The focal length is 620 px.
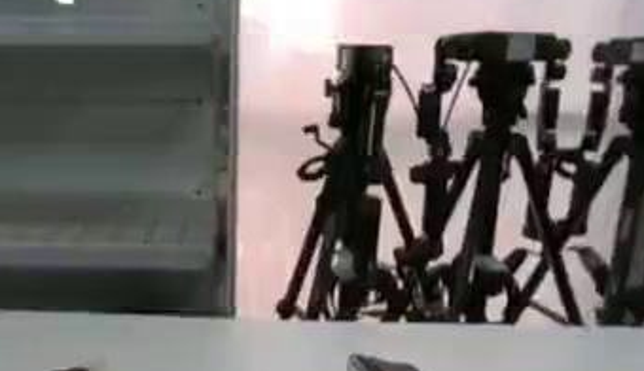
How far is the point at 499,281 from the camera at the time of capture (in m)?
1.257

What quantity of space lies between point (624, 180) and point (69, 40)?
116.7 cm

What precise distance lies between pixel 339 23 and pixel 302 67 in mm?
186

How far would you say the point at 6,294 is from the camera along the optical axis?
1269mm

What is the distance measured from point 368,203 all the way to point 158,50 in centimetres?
56.8

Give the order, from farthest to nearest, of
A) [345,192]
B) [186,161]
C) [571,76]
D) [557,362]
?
[571,76] > [186,161] > [345,192] > [557,362]

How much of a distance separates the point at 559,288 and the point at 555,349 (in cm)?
78.4

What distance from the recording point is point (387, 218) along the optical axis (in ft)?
4.159

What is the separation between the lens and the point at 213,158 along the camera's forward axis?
1.326 m

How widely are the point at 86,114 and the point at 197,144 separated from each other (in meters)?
0.247

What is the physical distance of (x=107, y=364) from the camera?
0.469 m

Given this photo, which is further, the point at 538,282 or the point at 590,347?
the point at 538,282

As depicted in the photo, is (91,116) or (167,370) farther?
(91,116)

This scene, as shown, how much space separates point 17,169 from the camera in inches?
49.93

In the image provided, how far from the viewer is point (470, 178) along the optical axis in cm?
126.5

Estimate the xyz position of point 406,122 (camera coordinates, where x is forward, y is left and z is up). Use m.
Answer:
(1.453, -0.180, 0.139)

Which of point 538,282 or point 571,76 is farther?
point 571,76

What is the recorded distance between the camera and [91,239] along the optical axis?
40.20 inches

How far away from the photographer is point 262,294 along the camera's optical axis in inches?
55.61

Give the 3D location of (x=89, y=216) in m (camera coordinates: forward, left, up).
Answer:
(1.147, 0.450, -0.058)

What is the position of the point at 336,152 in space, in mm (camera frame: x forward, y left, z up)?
(1180, -21, 60)

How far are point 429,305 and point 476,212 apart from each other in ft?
0.648

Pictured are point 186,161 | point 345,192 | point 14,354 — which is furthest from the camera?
point 186,161
